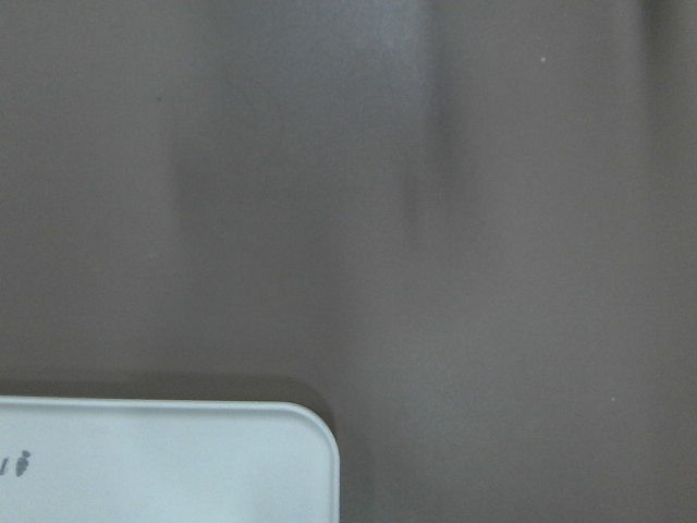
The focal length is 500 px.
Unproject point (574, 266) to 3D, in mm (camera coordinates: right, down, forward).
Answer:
(133, 4, 297)

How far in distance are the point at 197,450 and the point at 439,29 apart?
0.939 ft

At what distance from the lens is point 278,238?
29.9 centimetres

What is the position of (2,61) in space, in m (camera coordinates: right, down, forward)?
(-0.207, -0.118, 0.299)

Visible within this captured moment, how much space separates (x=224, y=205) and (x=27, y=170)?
0.120 meters

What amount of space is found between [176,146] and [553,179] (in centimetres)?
22.3

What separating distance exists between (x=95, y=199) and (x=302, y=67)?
0.146 m

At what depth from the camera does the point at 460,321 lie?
0.300 m

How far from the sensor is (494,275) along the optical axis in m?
0.299

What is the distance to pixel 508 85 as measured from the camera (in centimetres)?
29.3

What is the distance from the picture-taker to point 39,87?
29.8 cm

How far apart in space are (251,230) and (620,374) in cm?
23.6

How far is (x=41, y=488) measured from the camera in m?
0.299

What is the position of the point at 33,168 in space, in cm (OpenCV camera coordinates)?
(-18.9, -5.5, 30.0)

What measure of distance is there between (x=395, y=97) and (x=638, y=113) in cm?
14.2

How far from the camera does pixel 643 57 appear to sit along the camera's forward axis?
0.955 feet

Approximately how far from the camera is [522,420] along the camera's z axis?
0.991 ft

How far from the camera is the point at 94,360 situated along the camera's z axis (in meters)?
0.303
